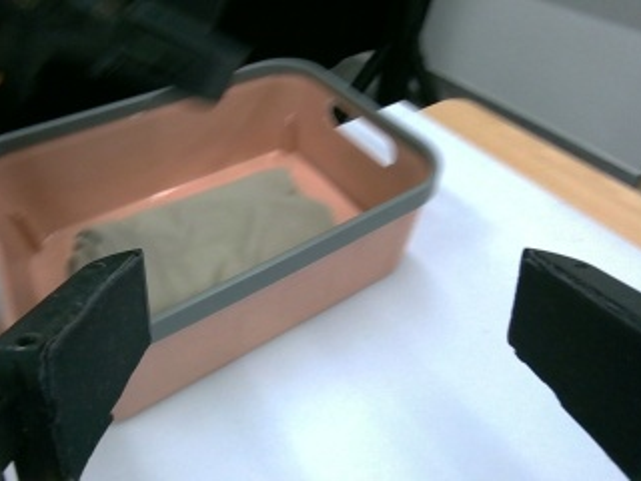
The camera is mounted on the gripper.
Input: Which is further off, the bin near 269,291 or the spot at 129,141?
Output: the spot at 129,141
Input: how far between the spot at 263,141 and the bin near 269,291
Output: approximately 0.210 m
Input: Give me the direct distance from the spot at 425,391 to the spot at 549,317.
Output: approximately 0.192 m
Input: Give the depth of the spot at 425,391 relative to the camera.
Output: approximately 0.264 m
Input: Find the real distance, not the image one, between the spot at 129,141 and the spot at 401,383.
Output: approximately 0.262 m
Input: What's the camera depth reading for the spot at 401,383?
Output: approximately 0.266 m
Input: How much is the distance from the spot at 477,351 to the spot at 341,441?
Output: approximately 0.105 m
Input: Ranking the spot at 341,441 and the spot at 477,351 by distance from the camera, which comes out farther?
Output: the spot at 477,351
